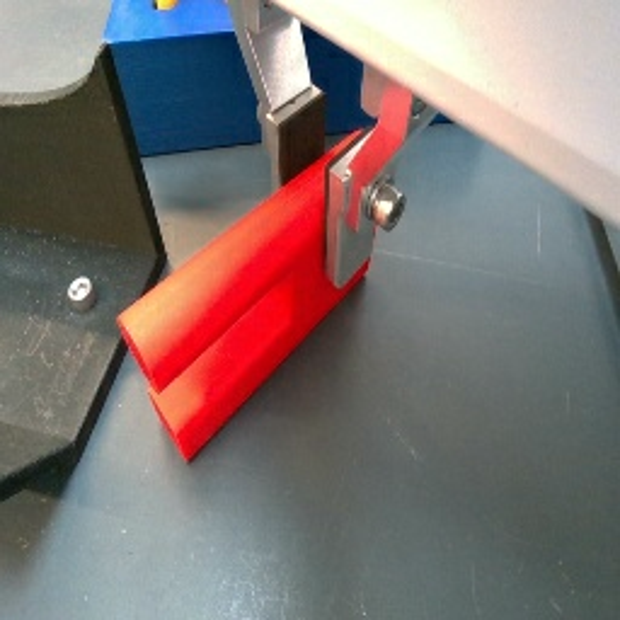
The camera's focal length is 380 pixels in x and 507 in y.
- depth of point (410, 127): 104 millimeters
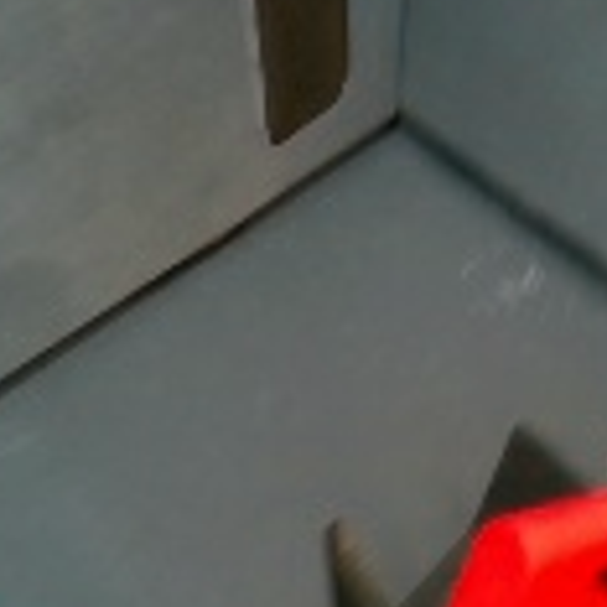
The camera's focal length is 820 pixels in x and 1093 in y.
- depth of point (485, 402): 390 millimeters
